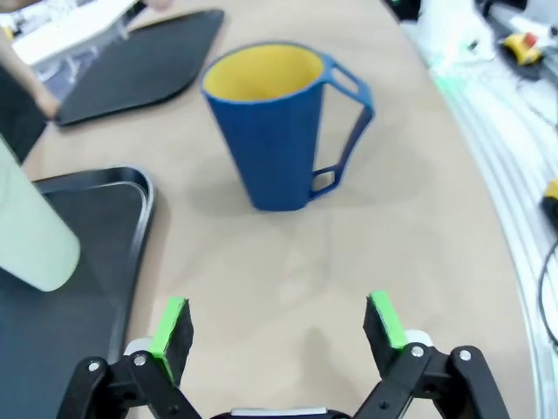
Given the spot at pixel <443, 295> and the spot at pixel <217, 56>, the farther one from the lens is the spot at pixel <217, 56>.
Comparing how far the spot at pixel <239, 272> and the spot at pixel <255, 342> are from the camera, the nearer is the spot at pixel <255, 342>.
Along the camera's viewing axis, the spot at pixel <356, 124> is 20.5 cm out.
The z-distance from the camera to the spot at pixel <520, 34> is 56.3 cm.
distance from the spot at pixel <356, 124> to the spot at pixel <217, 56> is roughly 32.9 cm
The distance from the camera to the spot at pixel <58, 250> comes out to 22.7 cm.
